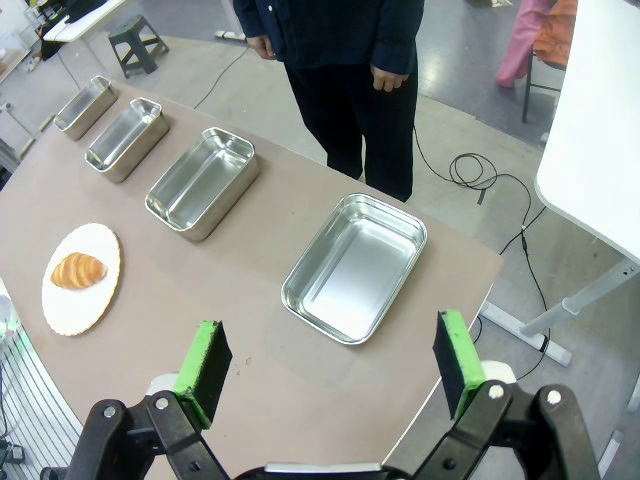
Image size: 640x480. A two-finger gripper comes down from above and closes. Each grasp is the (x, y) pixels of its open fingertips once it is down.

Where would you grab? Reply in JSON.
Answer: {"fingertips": [[373, 232], [392, 201]]}

